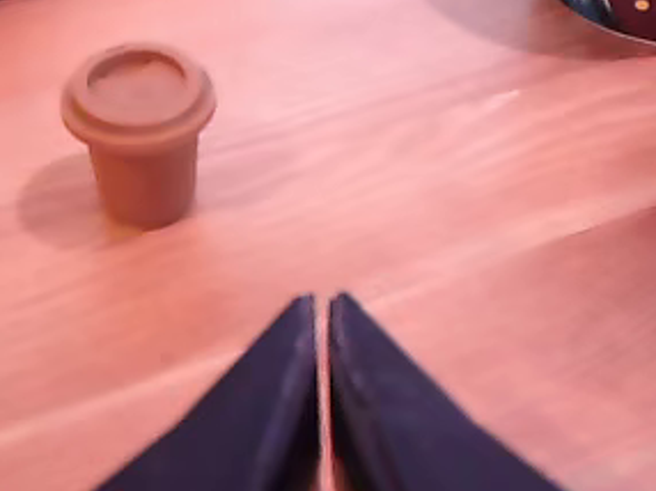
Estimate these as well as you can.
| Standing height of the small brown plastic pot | 3.1 cm |
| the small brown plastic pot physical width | 2.6 cm |
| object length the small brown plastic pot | 3.7 cm |
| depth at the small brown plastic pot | 19.9 cm |
